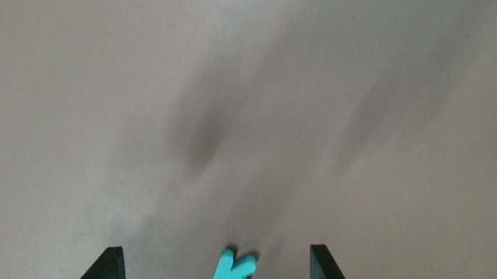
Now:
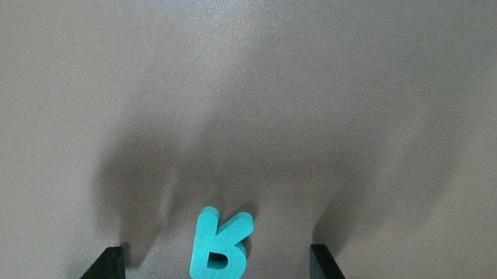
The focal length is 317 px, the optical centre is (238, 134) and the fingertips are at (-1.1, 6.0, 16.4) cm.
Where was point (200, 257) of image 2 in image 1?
out of view
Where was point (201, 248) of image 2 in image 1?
[219, 278]
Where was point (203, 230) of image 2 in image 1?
[222, 266]
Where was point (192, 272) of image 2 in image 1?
out of view
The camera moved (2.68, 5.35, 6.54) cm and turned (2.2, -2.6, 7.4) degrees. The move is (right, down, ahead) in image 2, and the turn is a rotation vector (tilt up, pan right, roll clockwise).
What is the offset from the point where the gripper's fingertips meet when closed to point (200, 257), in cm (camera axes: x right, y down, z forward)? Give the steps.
Match in image 1: out of view, so can't triangulate
Depth ≈ 14.5 cm
Right of the camera = (x − centre x) × depth / focal length = (200 − 238) × 14.5 / 317 = -1.7 cm
Down from the camera = (y − centre y) × depth / focal length = (257 − 134) × 14.5 / 317 = 5.6 cm
From the fingertips = (right, down, depth) − fingertips = (-1.7, 5.6, 14.5) − (-1.1, 6.0, 16.4) = (-0.6, -0.4, -1.9) cm
Between the fingers? yes
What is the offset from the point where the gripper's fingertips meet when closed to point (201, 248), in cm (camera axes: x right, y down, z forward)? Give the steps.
Match in image 1: (219, 278)
Lens distortion: small
Corrected for the turn = (219, 278) rotated by (-2.2, 2.6, -7.4) degrees = (253, 293)
Shift in x = 253 − 201 = 52 px
Pixels from centre = 253 − 238 = 15 px
Depth = (focal length × move right − pixels from centre × move ahead) / shift = (317 × 2.68 − 15 × 6.54) / 52 = (849.56 − 98.1) / 52 = 751.46 / 52 = 14.5 cm
Right of the camera = (x − centre x) × depth / focal length = (201 − 238) × 14.5 / 317 = -1.7 cm
Down from the camera = (y − centre y) × depth / focal length = (248 − 134) × 14.5 / 317 = 5.2 cm
From the fingertips = (right, down, depth) − fingertips = (-1.7, 5.2, 14.5) − (-1.1, 6.0, 16.4) = (-0.6, -0.8, -1.9) cm
Between the fingers? yes
